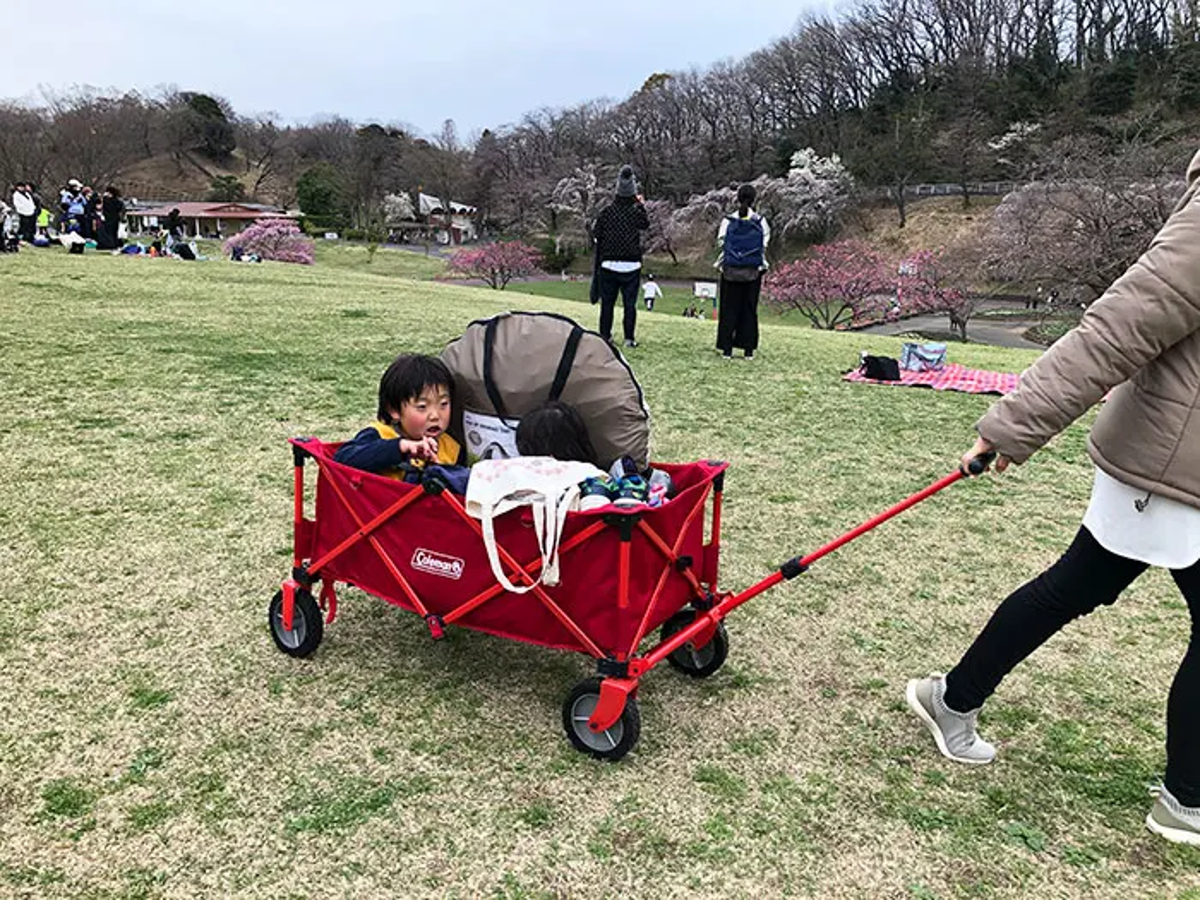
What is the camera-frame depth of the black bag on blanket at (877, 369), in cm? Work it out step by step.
Edges: (859, 366), (900, 370)
Physical span across the view ≈ 37.7 cm
Span in pixels = √((900 − 859)² + (370 − 366)²) = 41 px
Focal length ≈ 830 px
Distance from the camera = focal length × physical span / span in pixels = 830 × 37.7 / 41 = 763.2 cm
